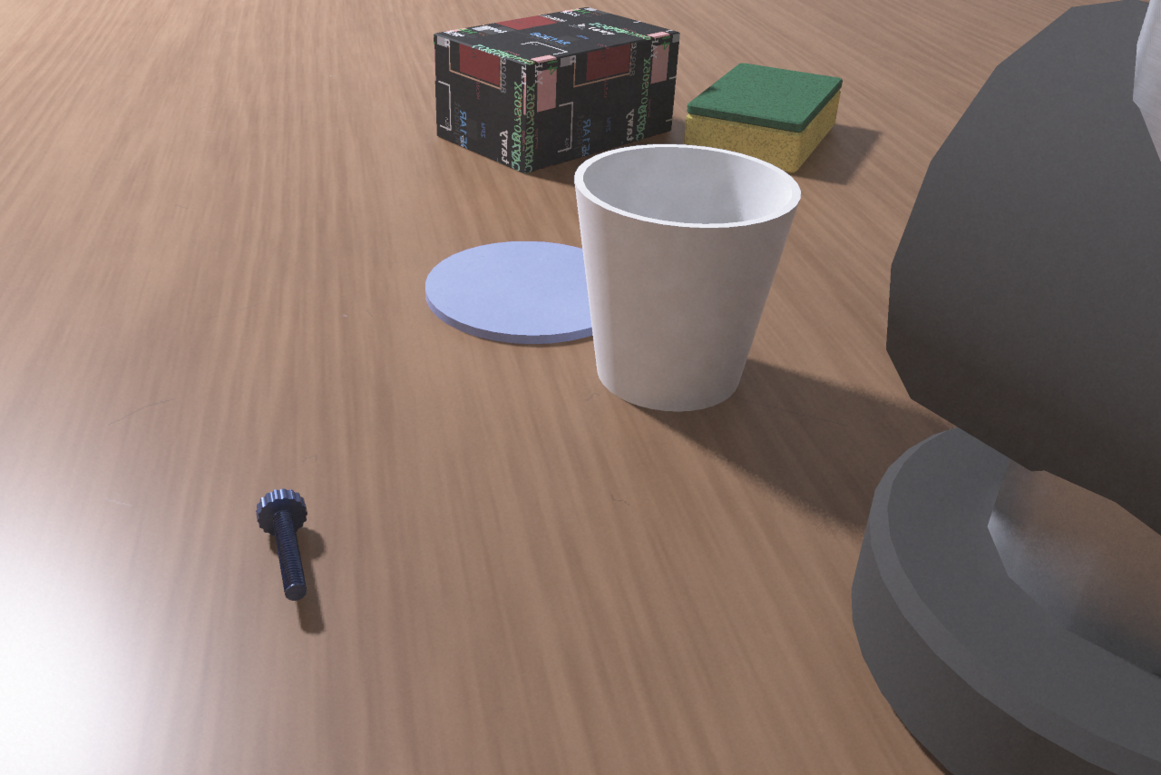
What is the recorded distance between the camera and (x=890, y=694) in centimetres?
25.8

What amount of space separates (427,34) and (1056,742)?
2.415ft

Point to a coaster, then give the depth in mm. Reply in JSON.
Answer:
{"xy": [513, 292], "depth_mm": 440}

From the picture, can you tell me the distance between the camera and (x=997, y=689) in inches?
8.89

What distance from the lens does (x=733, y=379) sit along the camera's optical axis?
14.88 inches

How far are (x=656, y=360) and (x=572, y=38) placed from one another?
0.973 feet

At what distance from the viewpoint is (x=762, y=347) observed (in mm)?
417

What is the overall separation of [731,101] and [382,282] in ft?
0.847

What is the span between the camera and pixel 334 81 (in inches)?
27.75

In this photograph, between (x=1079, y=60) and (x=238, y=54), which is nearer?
(x=1079, y=60)

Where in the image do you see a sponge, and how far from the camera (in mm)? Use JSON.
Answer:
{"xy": [765, 113], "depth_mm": 581}

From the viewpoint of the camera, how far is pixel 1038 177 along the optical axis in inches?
8.28

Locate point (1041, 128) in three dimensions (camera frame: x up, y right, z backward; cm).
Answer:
(5.4, 9.5, -21.3)

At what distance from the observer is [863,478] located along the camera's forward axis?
34.5 cm

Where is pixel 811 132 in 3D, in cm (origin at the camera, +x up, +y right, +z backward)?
(14.8, 13.4, -59.7)

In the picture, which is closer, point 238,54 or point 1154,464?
point 1154,464

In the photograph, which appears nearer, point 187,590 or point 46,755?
point 46,755

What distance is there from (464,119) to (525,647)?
1.281ft

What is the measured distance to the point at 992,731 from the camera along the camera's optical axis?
0.228 m
